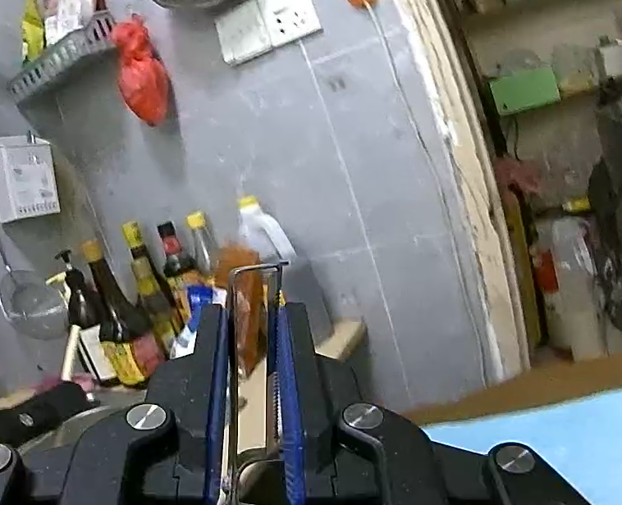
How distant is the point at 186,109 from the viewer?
84.3 centimetres

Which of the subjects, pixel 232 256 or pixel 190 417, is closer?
pixel 190 417

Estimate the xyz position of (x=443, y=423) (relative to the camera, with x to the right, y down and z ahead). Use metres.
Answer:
(0.139, 0.178, 0.490)

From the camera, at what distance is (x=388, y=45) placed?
0.68m

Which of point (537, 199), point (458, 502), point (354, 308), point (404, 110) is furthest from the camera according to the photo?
point (537, 199)

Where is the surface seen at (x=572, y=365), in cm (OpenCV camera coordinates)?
(27.9, 12.6, 47.8)

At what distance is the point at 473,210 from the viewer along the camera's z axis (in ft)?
2.38

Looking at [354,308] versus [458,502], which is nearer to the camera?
[458,502]

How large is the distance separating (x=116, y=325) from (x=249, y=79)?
1.522 ft

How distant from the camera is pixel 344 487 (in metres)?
0.07

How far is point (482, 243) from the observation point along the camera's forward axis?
73.6 cm

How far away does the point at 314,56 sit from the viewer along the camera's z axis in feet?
2.37

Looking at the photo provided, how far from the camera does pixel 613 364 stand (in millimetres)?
441

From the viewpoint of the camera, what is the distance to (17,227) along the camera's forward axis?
2.797ft

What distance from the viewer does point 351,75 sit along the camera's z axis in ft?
2.34

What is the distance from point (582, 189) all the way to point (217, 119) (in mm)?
1439

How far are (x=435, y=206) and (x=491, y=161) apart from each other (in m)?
0.12

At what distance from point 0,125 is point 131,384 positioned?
1.875ft

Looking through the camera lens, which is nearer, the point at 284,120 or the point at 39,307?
the point at 284,120

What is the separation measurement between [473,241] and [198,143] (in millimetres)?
493

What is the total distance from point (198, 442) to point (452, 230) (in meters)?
0.71

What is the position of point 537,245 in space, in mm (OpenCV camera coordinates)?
(760, -5, 1575)

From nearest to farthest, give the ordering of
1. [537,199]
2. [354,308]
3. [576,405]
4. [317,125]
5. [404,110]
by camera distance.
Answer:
[576,405]
[404,110]
[317,125]
[354,308]
[537,199]
